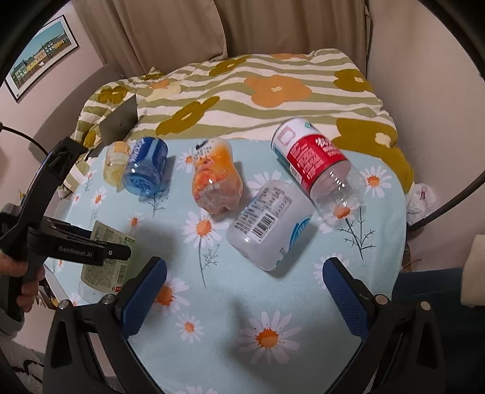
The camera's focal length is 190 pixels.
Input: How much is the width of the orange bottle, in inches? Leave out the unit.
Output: 2.1
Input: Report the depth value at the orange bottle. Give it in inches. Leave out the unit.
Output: 7.6
